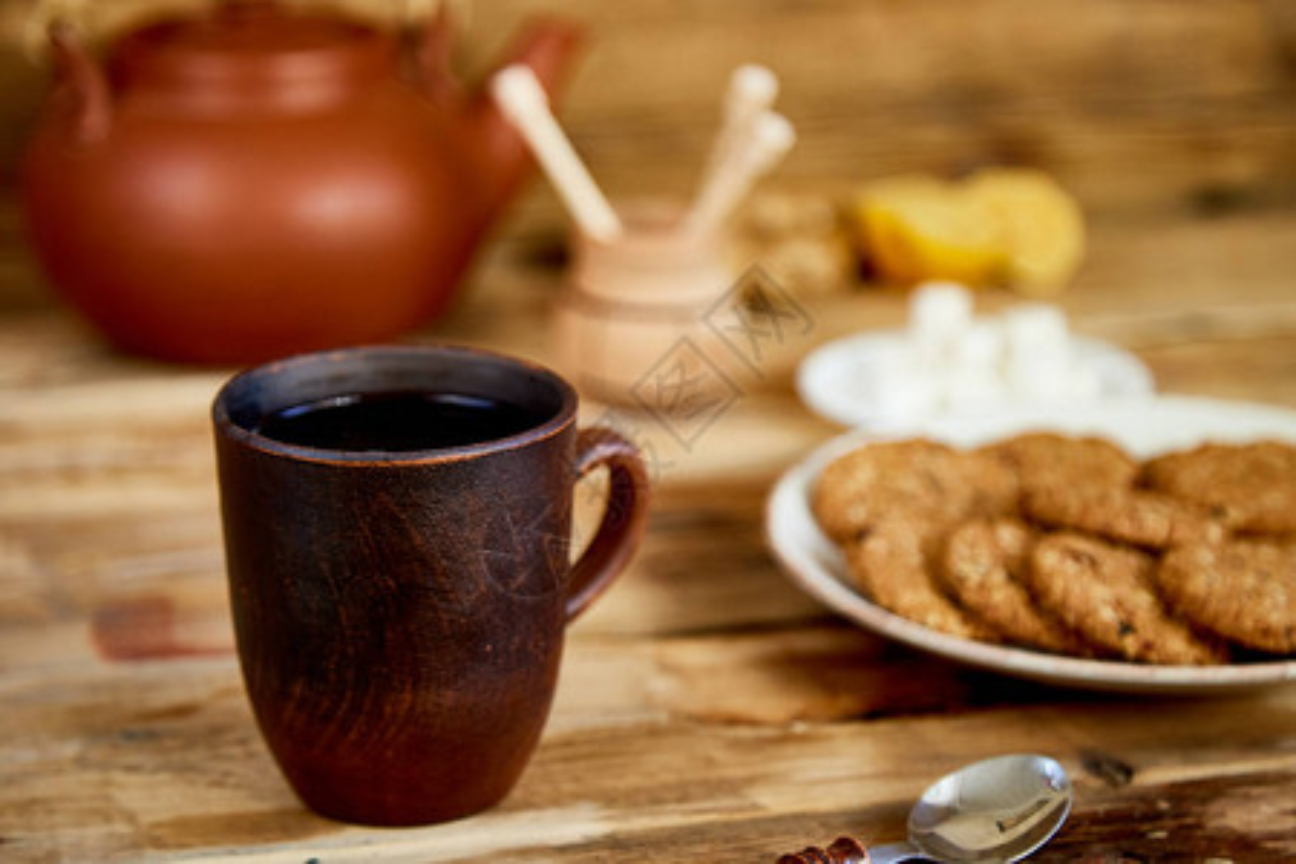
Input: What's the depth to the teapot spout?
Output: 0.897 m
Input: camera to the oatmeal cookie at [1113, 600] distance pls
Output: 0.601 m
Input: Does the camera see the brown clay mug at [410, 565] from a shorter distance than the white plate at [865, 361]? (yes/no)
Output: yes
